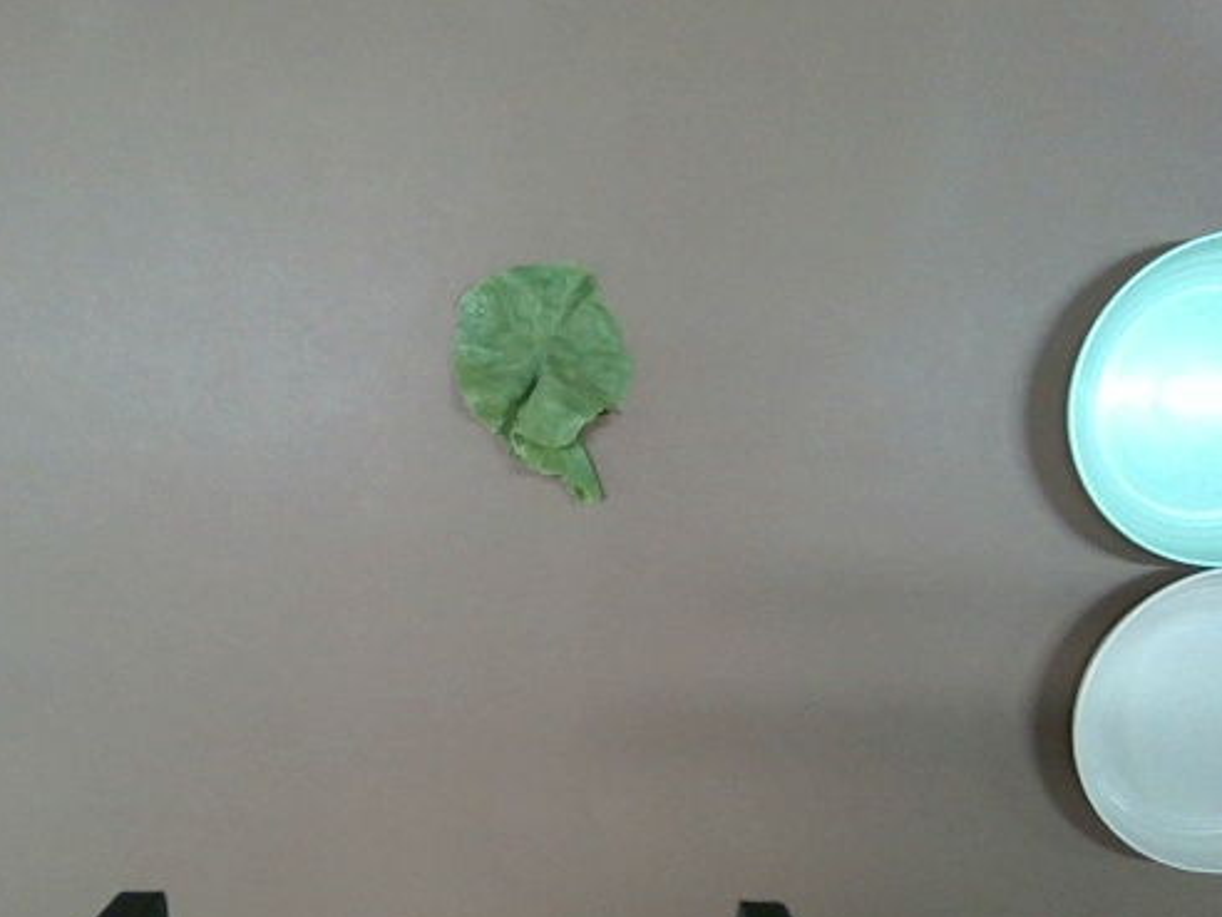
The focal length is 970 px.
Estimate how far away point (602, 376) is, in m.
0.594
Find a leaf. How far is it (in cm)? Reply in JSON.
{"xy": [542, 356], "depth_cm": 59.2}
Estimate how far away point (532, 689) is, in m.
0.625
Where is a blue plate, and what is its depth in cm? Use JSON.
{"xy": [1188, 369], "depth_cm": 58.2}
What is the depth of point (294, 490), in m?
0.611
